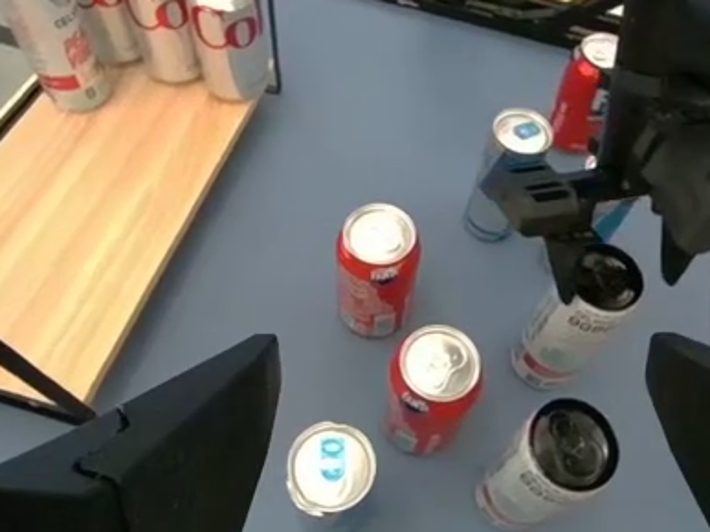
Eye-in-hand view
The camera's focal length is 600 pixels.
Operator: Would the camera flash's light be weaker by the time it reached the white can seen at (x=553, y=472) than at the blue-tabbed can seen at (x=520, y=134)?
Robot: no
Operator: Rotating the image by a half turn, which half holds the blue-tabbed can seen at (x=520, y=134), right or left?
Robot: left
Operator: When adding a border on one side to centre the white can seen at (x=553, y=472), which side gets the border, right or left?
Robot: right
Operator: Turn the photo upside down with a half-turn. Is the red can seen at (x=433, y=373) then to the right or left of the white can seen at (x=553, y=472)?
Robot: right
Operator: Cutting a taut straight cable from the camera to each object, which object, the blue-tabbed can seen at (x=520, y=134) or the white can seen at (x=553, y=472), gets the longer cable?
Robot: the blue-tabbed can
